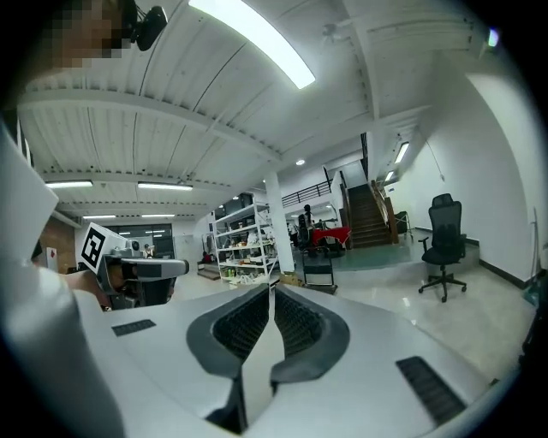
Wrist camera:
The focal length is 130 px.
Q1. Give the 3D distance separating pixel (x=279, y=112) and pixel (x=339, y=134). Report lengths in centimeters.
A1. 115.5 cm

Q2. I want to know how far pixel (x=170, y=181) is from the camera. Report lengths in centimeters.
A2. 256.0 cm

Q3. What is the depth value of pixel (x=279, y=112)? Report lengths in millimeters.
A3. 1551 mm

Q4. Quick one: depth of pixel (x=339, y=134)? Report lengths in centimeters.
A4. 189.6 cm

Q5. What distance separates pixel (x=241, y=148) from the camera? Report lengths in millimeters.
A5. 2234 mm

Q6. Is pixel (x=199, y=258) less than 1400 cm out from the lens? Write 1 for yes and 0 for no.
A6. 1

